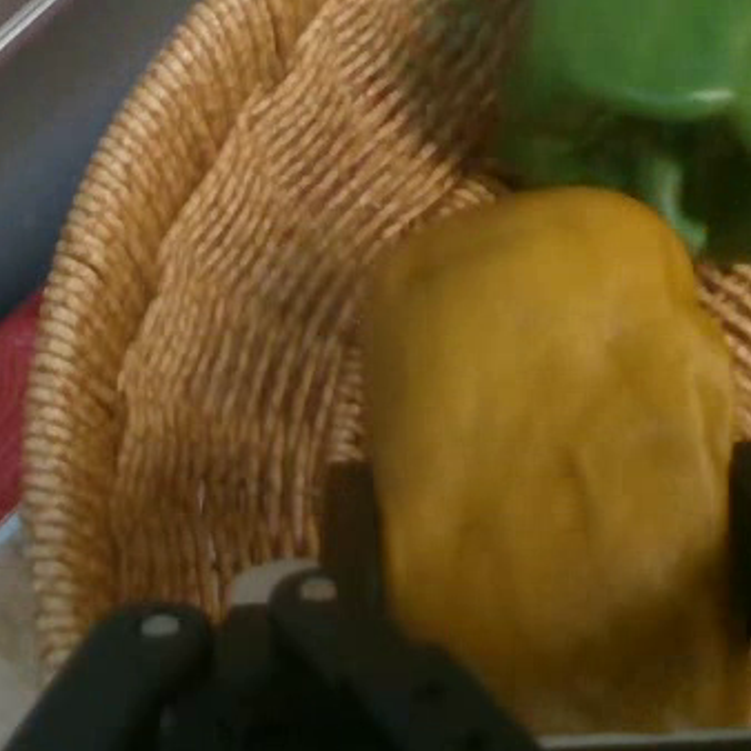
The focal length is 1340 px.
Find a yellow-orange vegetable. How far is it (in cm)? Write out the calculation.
Pixel: (558, 456)
Opposite edges: (374, 477), (733, 452)
Size in the image = √((733 − 374)² + (477 − 452)²) = 360 px
Real size ≈ 4.6 cm
Depth = focal length × real size / size in the image = 1340 × 4.6 / 360 = 17.1 cm
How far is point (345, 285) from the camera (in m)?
0.28
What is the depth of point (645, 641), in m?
0.16
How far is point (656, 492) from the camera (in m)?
0.17
